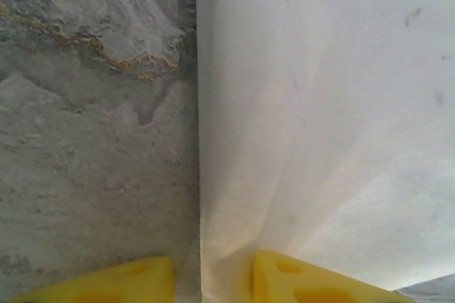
Q1. The white cloth seen at x=339, y=35: lateral and vertical shift needed to align the TCP (cm)? Format: JSON Count right and up as positive.
A1. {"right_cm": 3.5, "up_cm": 5.7}

Q2. How far does the hand need to go straight ahead to be even with the white cloth seen at x=339, y=35 (cm)? Format: JSON
A2. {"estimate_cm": 2.7}

